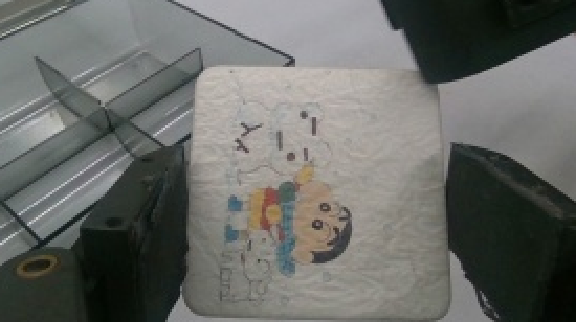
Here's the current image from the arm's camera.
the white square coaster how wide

about 51 mm

